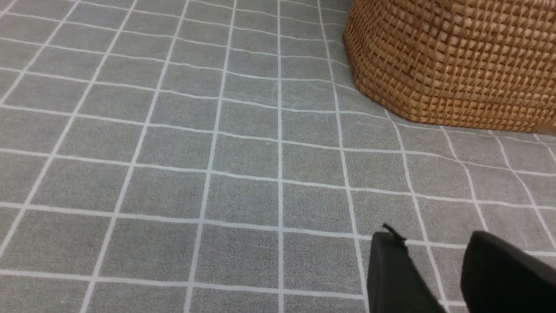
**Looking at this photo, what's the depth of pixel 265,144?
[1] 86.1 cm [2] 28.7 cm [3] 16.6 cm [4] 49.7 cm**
2

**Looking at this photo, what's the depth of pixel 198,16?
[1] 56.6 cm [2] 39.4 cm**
2

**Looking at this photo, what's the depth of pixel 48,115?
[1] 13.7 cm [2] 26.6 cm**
2

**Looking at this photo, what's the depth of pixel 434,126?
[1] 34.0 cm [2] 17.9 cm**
1

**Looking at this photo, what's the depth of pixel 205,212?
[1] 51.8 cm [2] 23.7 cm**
2

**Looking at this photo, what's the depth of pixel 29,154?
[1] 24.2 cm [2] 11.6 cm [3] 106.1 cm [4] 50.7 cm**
1

